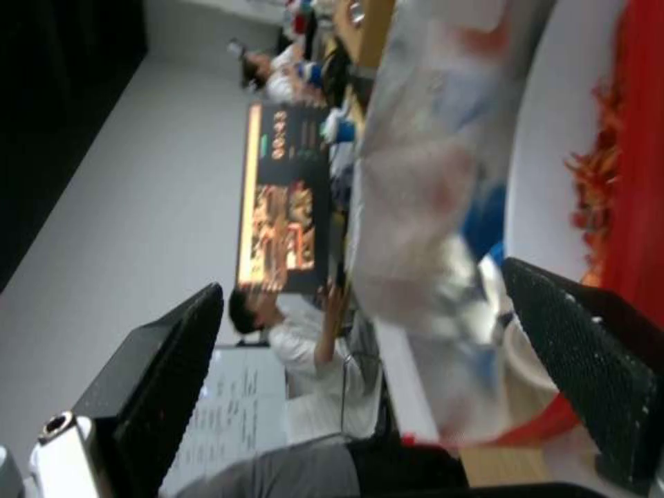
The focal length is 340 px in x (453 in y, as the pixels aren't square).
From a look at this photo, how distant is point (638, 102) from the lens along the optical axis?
141 millimetres

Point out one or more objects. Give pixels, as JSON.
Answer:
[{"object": "white container", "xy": [543, 152]}]

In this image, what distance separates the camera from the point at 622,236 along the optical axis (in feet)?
0.477
